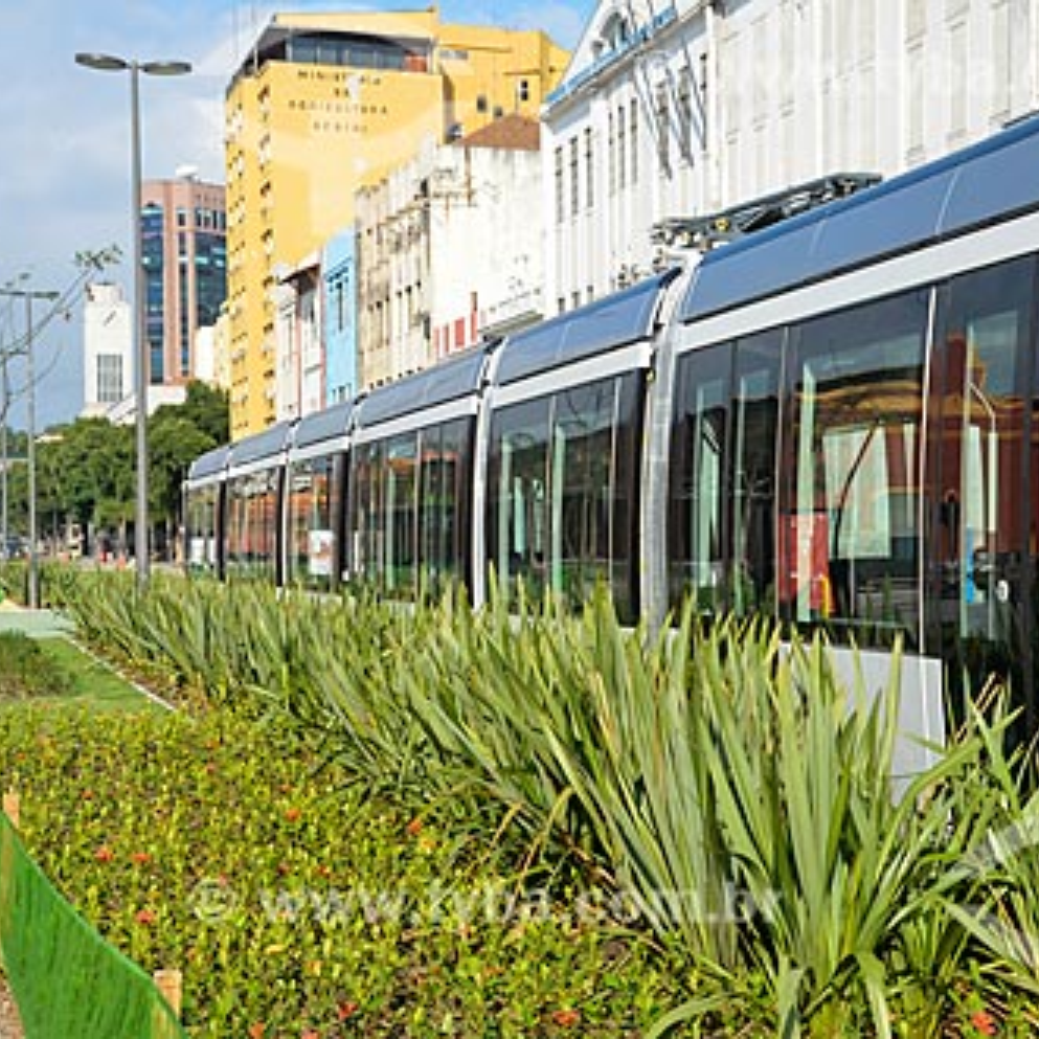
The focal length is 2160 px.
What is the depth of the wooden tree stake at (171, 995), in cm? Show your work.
Edge pixels: (178, 970), (178, 1017)
Actual span ~ 12.2 cm
Span in pixels = 1017 - 970 = 47 px
Depth = focal length * actual span / span in pixels = 2160 * 12.2 / 47 = 560.7 cm
